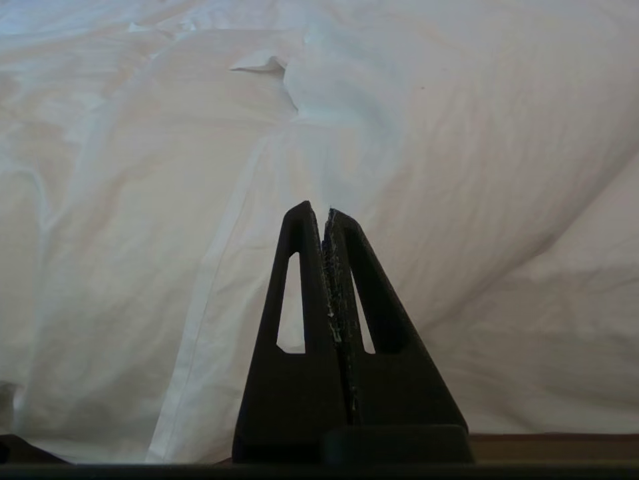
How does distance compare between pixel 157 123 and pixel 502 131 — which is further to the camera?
pixel 157 123

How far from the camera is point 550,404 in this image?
436 mm

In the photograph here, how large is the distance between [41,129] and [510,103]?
1.232 ft

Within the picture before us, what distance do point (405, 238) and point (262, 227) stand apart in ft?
0.307

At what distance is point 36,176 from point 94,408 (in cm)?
17.5

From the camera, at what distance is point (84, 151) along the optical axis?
1.091ft

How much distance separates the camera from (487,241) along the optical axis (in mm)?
297

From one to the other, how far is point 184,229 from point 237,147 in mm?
82

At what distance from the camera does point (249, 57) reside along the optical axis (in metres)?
0.460

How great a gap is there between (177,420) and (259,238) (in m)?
0.127

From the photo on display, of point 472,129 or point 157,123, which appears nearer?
point 472,129

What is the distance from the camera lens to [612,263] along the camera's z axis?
35.5 cm

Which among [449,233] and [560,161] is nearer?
[449,233]

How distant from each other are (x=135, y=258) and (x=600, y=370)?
409 mm

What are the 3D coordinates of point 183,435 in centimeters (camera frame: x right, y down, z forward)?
(-8.7, 12.4, 26.7)

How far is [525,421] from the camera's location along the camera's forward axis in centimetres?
45.4

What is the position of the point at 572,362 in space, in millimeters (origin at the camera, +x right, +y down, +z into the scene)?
(224, 109, 396)

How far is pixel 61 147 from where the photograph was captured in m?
0.337

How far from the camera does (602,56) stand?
0.348 m

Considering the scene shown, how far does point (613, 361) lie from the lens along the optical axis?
395 mm

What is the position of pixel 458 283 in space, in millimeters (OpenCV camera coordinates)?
(93, 30, 299)

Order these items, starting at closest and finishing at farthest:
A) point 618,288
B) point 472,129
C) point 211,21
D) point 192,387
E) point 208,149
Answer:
point 192,387 < point 472,129 < point 208,149 < point 618,288 < point 211,21

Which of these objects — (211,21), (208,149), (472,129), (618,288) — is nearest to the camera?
(472,129)
